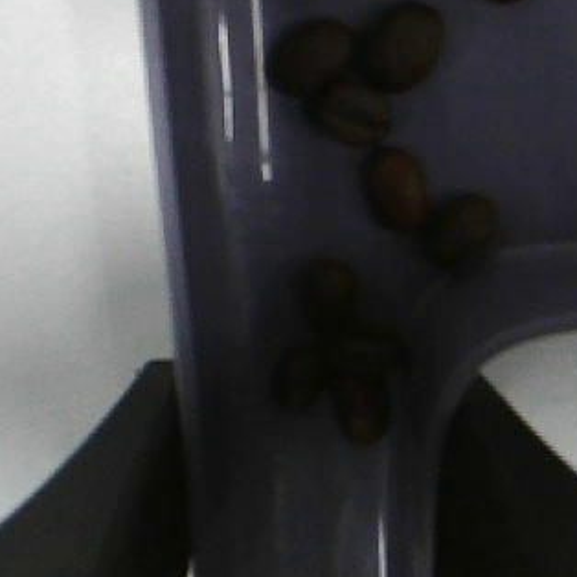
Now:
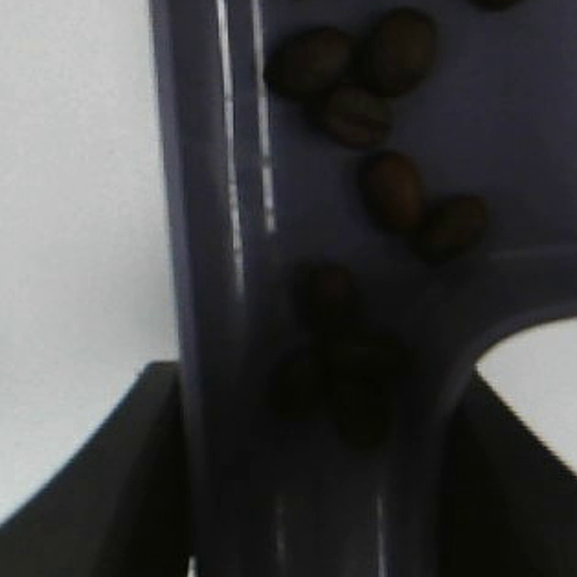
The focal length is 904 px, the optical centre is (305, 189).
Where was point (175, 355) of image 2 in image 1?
[172, 352]
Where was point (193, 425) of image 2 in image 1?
on the gripper
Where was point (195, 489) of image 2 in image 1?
on the gripper
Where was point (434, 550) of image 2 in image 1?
on the gripper
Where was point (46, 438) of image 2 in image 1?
out of view
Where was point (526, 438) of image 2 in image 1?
on the gripper
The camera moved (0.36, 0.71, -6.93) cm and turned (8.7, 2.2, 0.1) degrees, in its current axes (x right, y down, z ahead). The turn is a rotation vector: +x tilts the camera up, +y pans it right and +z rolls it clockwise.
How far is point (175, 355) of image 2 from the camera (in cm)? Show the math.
In image 1: (172, 352)
Lens distortion: small
With the camera's turn undone = (172, 352) rotated by (-8.7, -2.2, -0.1) degrees = (131, 501)
Shift in y = 501 - 355 = 146 px
Pixels from centre = 501 - 189 = 312 px
Depth = (focal length * move down - pixels from centre * move ahead) / shift = (904 * 0.71 - 312 * (-6.93)) / 146 = (641.84 - (-2162.16)) / 146 = 2804 / 146 = 19.2 cm
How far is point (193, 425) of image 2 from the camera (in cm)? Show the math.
In image 1: it moves with the camera, so can't triangulate
Depth ≈ 11.2 cm
